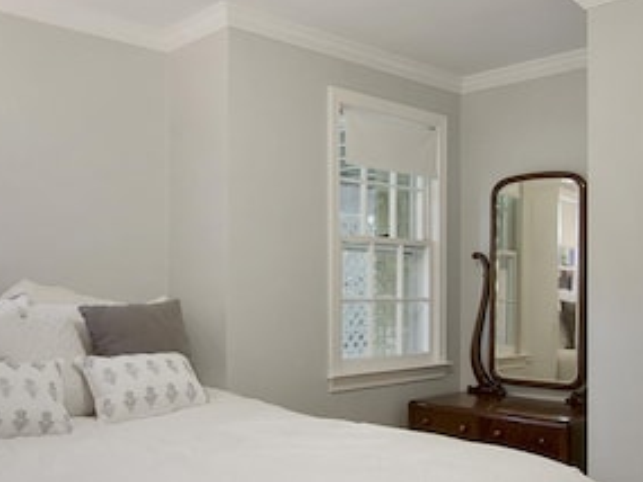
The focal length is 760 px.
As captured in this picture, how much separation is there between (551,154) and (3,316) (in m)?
2.86

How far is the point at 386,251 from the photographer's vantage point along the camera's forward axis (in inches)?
164

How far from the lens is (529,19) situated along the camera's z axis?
11.6 ft

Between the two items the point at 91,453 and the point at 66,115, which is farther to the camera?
the point at 66,115

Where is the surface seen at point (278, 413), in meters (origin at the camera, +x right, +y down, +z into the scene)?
(-0.15, 0.60, 2.56)

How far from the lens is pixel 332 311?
3706mm

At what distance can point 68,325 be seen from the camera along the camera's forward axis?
2641 millimetres

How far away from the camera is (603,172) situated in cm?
309

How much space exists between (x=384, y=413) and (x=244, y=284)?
3.78 ft

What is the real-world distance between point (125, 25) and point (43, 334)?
161 centimetres

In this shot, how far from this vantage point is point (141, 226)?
354 cm

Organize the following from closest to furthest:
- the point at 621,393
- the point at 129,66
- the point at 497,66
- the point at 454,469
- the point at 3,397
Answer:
the point at 454,469 < the point at 3,397 < the point at 621,393 < the point at 129,66 < the point at 497,66

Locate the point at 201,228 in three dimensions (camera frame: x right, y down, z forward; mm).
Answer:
(-541, -49, 3420)

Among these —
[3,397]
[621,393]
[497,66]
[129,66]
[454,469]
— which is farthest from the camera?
[497,66]

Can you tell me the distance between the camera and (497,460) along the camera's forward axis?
1837mm

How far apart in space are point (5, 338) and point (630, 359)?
7.54 feet

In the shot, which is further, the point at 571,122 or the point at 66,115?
the point at 571,122

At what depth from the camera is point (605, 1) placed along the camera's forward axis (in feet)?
10.3

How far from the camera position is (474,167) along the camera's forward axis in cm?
443

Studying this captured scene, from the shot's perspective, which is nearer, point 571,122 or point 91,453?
point 91,453

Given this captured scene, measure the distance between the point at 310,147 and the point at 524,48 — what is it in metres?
1.20

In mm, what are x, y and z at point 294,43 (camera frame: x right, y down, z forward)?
(-130, -893, 3604)

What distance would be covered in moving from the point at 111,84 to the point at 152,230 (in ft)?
2.23
